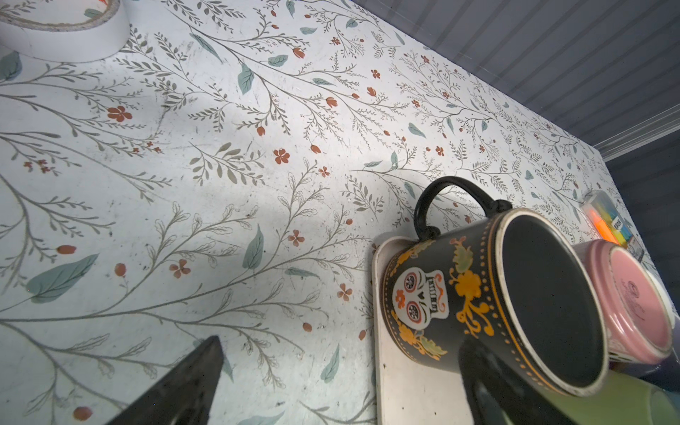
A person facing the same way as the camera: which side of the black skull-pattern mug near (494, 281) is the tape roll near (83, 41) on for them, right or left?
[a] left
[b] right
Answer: [a]
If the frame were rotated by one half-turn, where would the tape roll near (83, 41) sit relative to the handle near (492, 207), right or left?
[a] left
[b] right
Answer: [b]
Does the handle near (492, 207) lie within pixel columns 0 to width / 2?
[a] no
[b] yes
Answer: [a]
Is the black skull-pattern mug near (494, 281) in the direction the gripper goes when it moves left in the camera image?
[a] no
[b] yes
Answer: [a]
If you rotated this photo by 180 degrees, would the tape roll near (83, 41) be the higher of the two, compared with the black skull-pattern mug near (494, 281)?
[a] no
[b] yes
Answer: [a]
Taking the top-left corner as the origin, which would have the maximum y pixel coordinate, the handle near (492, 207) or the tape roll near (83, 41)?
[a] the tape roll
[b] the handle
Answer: [b]
